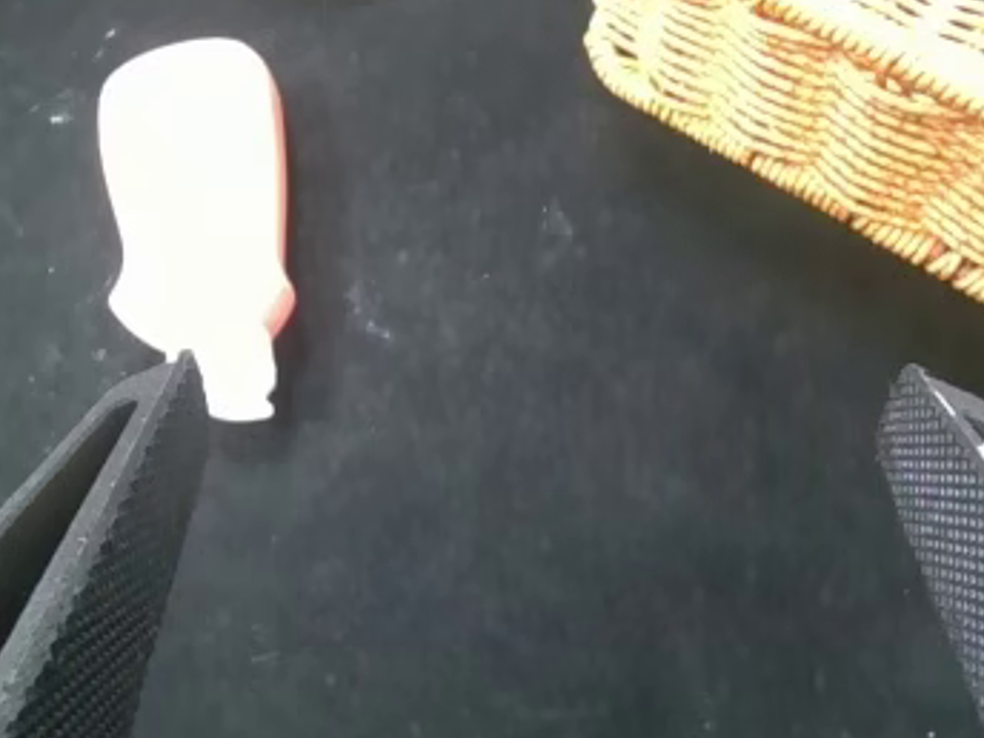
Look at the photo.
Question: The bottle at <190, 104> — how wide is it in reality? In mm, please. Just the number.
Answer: 49

